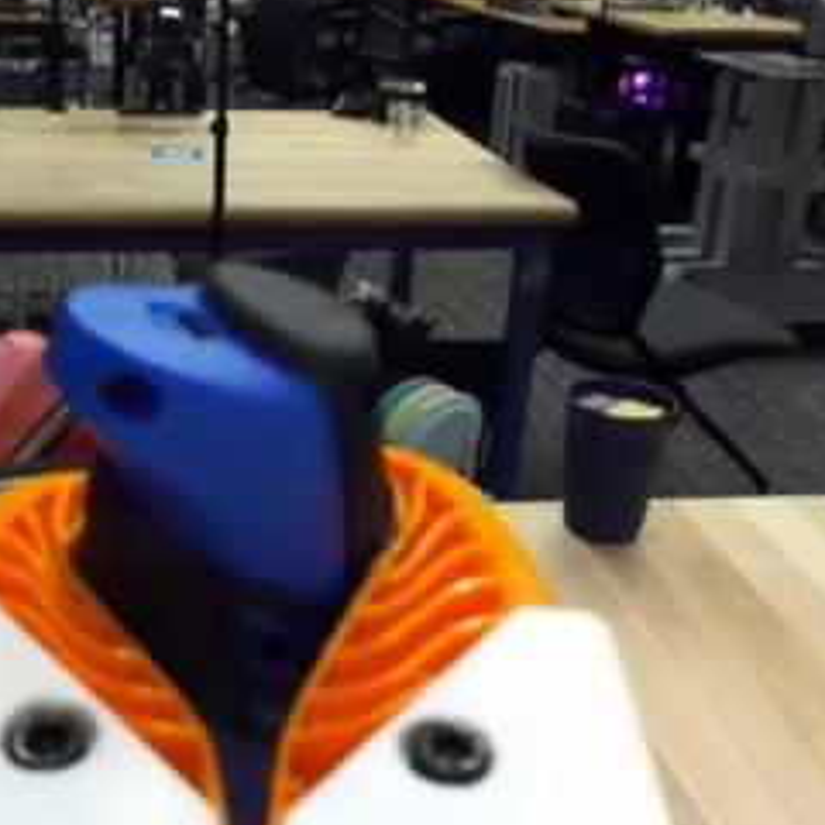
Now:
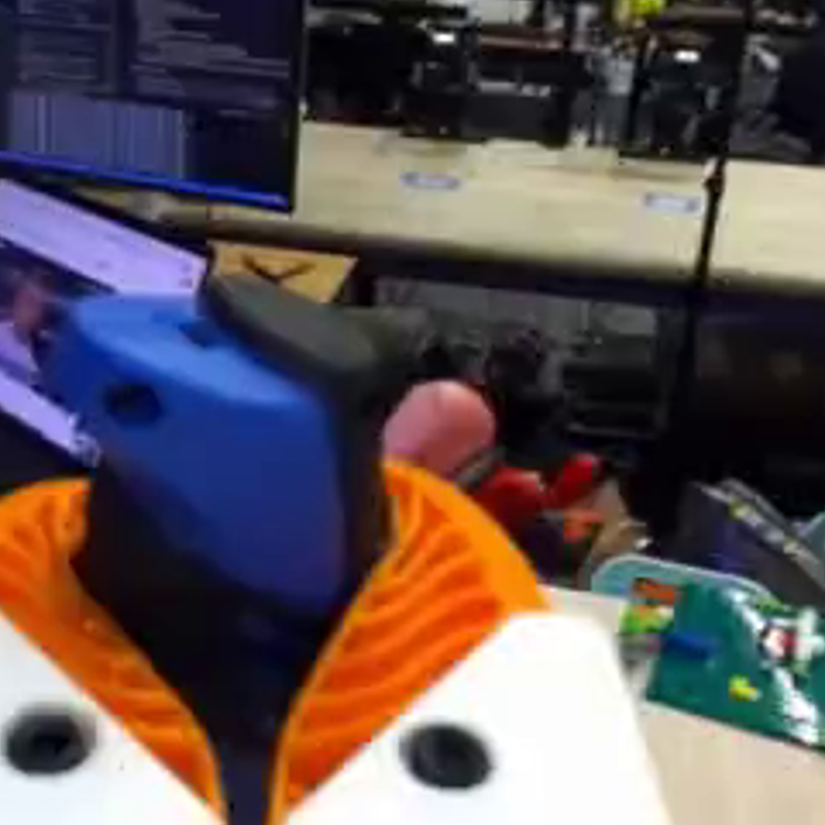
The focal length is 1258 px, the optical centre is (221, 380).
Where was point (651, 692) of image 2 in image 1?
hidden
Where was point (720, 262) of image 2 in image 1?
[233, 202]
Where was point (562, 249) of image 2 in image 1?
[86, 204]
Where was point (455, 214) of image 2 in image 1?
out of view
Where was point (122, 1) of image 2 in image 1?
out of view
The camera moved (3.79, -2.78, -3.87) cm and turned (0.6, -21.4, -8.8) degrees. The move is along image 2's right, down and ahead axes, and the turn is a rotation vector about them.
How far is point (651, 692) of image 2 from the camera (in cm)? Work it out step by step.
Same point in image 1: hidden, so can't triangulate
Depth by eye ~ 78.4 cm
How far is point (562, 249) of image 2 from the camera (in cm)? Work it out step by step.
Same point in image 1: (86, 204)
Lens distortion: small
With the camera's turn undone = (86, 204) rotated by (-0.6, 21.4, 8.8) degrees = (592, 230)
Disparity in x = 592 - 562 = 30 px
Pixels from centre = 592 - 221 = 371 px
Depth = (focal length * move right - pixels from centre * move ahead) / disparity = (1258 * 3.79 - 371 * (-3.87)) / 30 = (4767.82 - (-1435.77)) / 30 = 6203.59 / 30 = 206.8 cm
